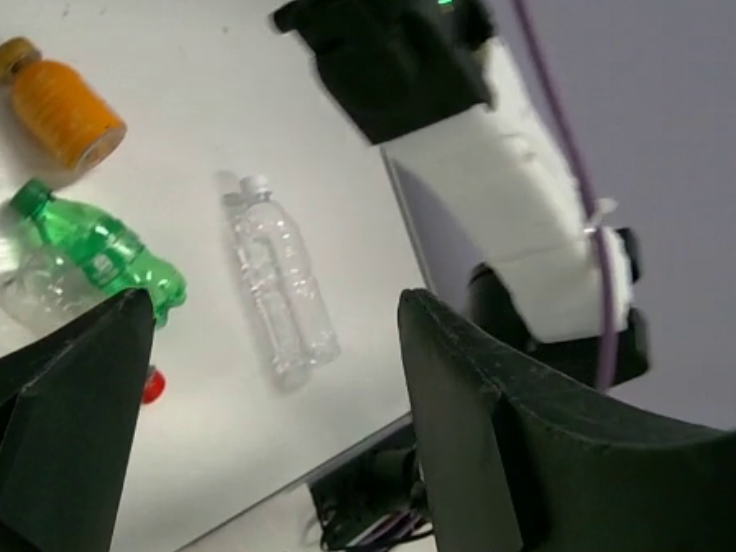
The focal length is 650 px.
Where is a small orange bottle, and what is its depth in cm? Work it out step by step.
Location: (61, 112)
Opposite edges: (2, 47), (105, 157)
Apparent size = sqrt((105 - 2)^2 + (157 - 47)^2) = 151 px
Actual size: about 12.1 cm
Depth = focal length * actual size / apparent size = 650 * 12.1 / 151 = 52.1 cm
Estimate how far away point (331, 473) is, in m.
0.675
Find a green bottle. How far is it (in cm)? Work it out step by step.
Location: (94, 240)
Opposite edges: (23, 187), (174, 306)
Apparent size = sqrt((174 - 23)^2 + (306 - 187)^2) = 192 px
Actual size: about 15.4 cm
Depth = focal length * actual size / apparent size = 650 * 15.4 / 192 = 52.1 cm
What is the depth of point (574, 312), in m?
0.355
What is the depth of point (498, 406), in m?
0.079
